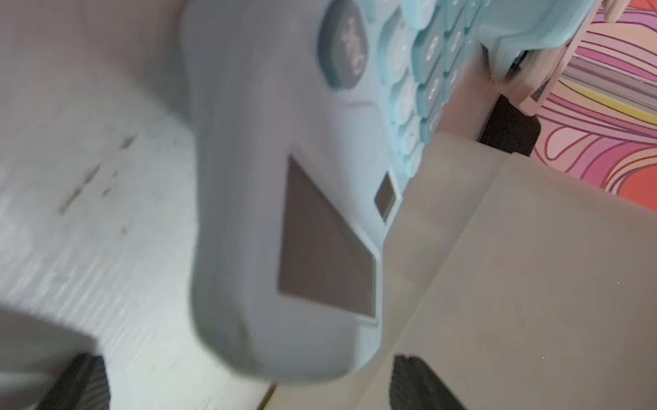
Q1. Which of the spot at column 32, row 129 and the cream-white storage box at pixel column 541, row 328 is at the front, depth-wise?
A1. The spot at column 32, row 129

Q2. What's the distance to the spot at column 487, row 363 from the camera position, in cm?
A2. 20.1 centimetres

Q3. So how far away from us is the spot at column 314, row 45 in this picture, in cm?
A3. 5.9 centimetres

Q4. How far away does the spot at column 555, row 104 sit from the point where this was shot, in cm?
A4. 83.2 centimetres

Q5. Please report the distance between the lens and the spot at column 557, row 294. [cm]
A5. 19.9 centimetres

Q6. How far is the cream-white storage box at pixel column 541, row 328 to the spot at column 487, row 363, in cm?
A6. 2.7 centimetres

